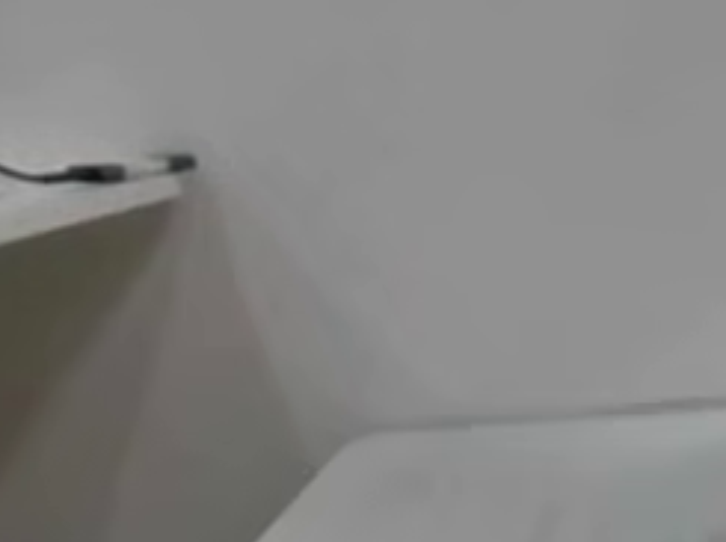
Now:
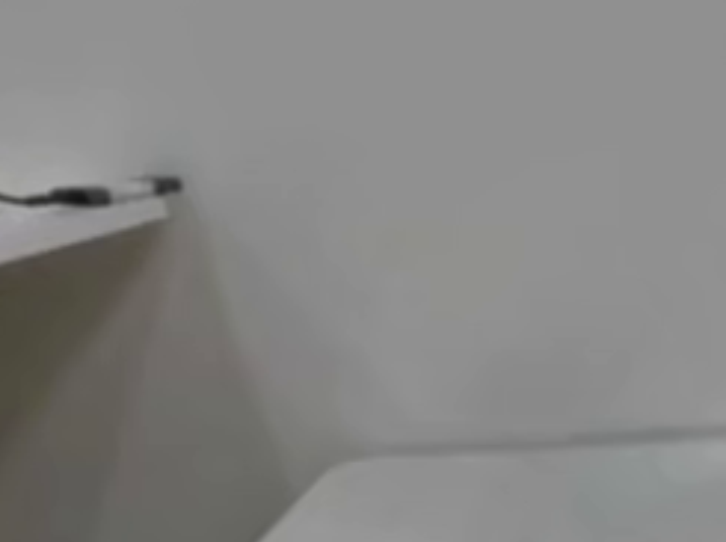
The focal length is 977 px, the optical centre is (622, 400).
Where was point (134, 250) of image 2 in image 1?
[149, 227]
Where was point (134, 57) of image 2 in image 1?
[145, 34]
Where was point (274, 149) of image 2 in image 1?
[286, 124]
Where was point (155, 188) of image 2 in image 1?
[169, 165]
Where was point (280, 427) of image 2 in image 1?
[296, 403]
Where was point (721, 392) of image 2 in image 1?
out of view
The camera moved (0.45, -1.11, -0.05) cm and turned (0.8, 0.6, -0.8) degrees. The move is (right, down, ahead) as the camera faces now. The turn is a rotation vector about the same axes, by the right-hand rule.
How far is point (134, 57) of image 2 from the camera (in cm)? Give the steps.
Same point in image 1: (145, 34)
Lens distortion: small
Corrected for the turn = (145, 34) rotated by (-0.8, -0.6, 0.8) degrees = (140, 41)
Parallax in y = 41 − 57 = -16 px
Pixels from centre = 41 − 400 = -359 px
Depth = (focal length × move down − pixels from centre × move ahead) ÷ parallax = (977 × (-1.11) − (-359) × (-0.05)) ÷ (-16) = (-1084.47 − 17.95) ÷ (-16) = -1102.42 ÷ (-16) = 68.9 cm
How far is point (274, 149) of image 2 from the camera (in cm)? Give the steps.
Same point in image 1: (286, 124)
Lens distortion: small
Corrected for the turn = (286, 124) rotated by (-0.8, -0.6, 0.8) degrees = (280, 133)
Parallax in y = 133 − 149 = -16 px
Pixels from centre = 133 − 400 = -267 px
Depth = (focal length × move down − pixels from centre × move ahead) ÷ parallax = (977 × (-1.11) − (-267) × (-0.05)) ÷ (-16) = (-1084.47 − 13.35) ÷ (-16) = -1097.82 ÷ (-16) = 68.6 cm
